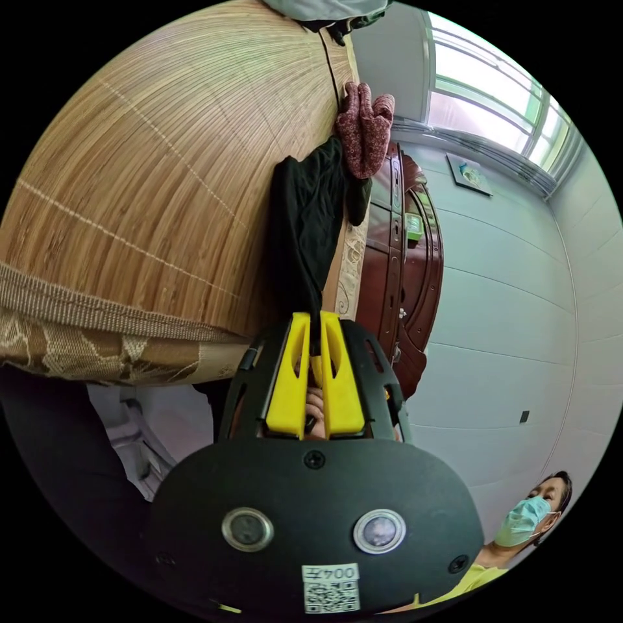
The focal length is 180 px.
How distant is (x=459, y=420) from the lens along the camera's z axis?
1.028 metres

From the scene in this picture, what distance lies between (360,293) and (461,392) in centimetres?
113.3

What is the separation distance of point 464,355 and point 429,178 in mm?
1839

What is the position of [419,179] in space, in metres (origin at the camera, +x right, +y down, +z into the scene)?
(1.088, -1.406, 1.369)

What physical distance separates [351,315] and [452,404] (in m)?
1.114

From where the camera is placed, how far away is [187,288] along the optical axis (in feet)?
0.426

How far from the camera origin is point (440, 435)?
1.049 m

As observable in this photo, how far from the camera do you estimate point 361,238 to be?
1.036 metres

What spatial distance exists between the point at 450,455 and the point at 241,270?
186.5 cm

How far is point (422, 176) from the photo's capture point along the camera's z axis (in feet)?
4.506

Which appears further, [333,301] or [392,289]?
[392,289]

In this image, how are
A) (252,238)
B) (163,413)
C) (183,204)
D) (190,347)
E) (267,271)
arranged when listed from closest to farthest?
(183,204)
(190,347)
(252,238)
(267,271)
(163,413)

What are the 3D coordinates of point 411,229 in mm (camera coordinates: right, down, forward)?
(776, -691, 1227)

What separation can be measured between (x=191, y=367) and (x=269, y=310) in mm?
144

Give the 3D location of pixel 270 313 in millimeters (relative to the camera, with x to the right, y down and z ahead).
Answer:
(-65, -7, 279)

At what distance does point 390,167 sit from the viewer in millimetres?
1266

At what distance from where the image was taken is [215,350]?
0.580ft

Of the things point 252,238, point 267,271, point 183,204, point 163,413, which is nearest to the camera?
point 183,204

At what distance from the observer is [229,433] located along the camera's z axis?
57 mm

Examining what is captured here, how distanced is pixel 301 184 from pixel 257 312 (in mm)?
215

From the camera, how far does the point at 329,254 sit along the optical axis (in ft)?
1.693

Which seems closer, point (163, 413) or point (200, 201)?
point (200, 201)

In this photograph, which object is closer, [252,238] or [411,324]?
[252,238]
